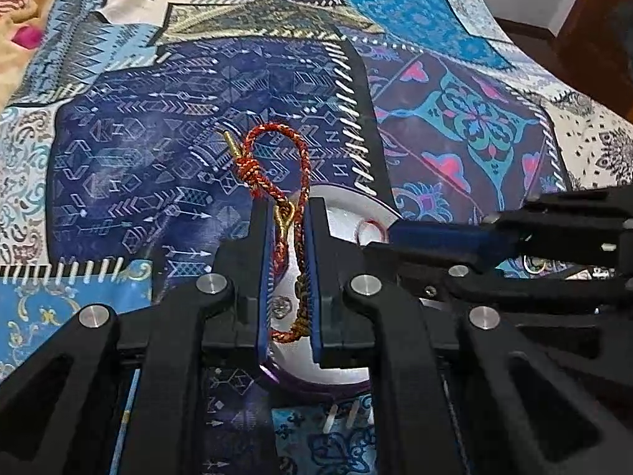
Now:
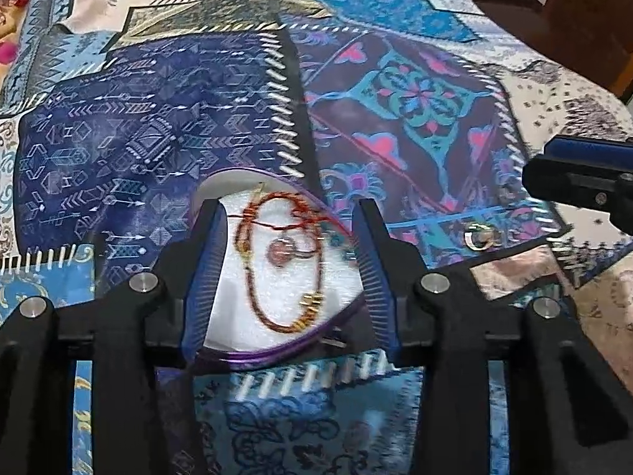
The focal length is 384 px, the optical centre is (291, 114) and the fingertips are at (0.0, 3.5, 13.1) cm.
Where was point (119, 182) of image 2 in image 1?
[184, 190]
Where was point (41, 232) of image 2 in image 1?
[80, 240]
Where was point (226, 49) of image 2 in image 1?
[292, 55]
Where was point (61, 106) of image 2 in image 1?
[109, 99]
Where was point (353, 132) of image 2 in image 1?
[422, 152]
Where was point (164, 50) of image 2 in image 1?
[225, 50]
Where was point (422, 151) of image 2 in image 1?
[483, 174]
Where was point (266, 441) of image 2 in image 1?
[352, 472]
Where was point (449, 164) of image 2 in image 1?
[505, 189]
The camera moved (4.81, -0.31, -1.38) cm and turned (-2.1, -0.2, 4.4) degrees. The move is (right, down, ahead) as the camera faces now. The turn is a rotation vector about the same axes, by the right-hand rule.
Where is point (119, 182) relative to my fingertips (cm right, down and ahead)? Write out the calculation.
Match in image 1: (184, 190)
Lens distortion: too large to triangulate
Depth by eye ≈ 20.6 cm
Right of the camera ≈ -10.0 cm
Down from the camera ≈ 4.0 cm
From the fingertips = (right, down, depth) - fingertips = (-10.0, 4.0, 20.6) - (0.0, 3.5, 13.1) = (-10.0, 0.5, 7.5) cm
Between the fingers? no
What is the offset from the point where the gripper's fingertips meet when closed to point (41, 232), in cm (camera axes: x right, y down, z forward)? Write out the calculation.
Match in image 1: (80, 240)
Lens distortion: too large to triangulate
Depth by eye ≈ 19.6 cm
Right of the camera ≈ -15.8 cm
Down from the camera ≈ 7.5 cm
From the fingertips = (right, down, depth) - fingertips = (-15.8, 7.5, 19.6) - (0.0, 3.5, 13.1) = (-15.8, 4.0, 6.5) cm
Between the fingers? no
